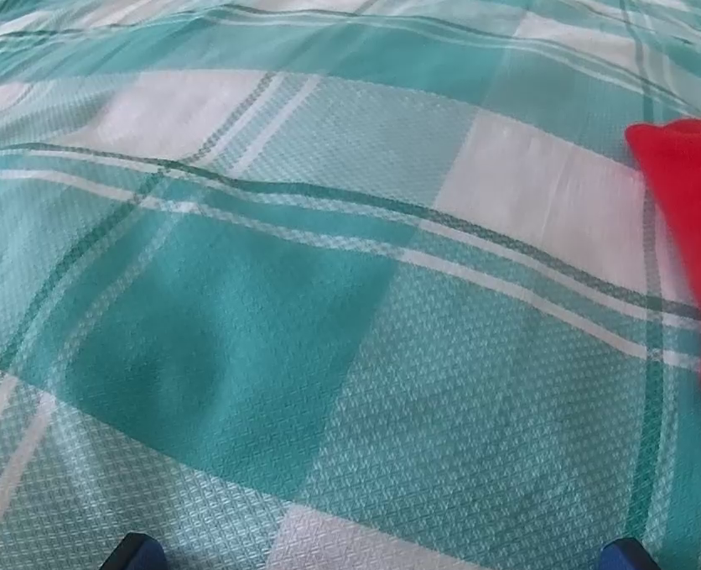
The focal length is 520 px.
Query: Tell me the distance from the viewpoint to the spot at pixel (625, 263). Measure in cm.
Result: 15.0 cm
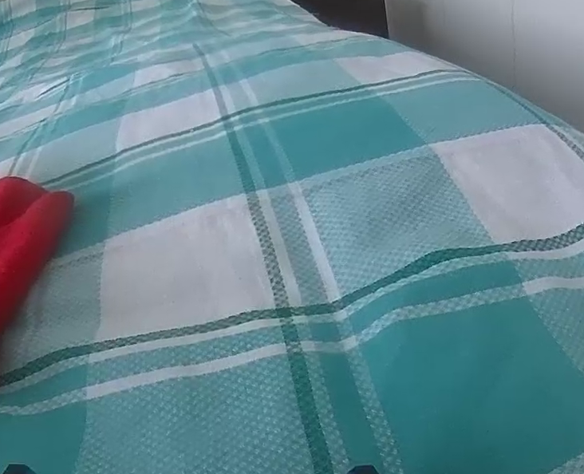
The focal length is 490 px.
Query: Tell me the distance from the viewpoint to the spot at pixel (148, 144). Measure in cm.
Result: 31.4 cm
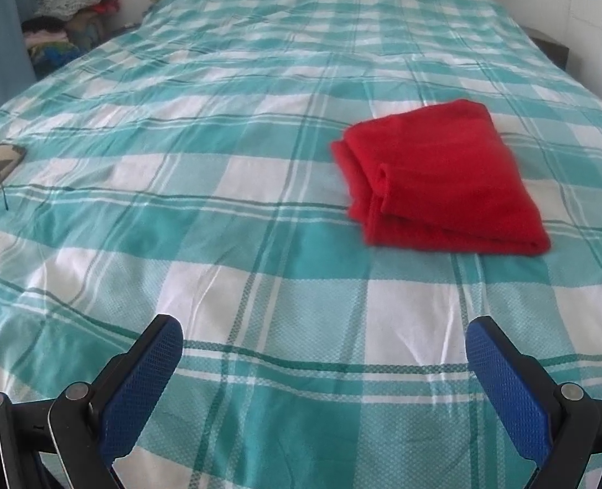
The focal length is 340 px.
Query: Tell me the distance from the viewpoint to the spot at pixel (441, 298). Measure in cm.
Result: 25.4 cm
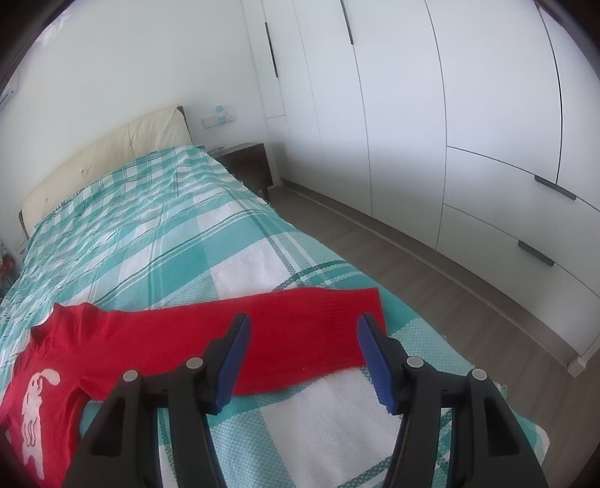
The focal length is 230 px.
Query: Tell me the distance from the viewpoint to the spot at pixel (298, 189). Measure in cm.
Result: 170.8 cm
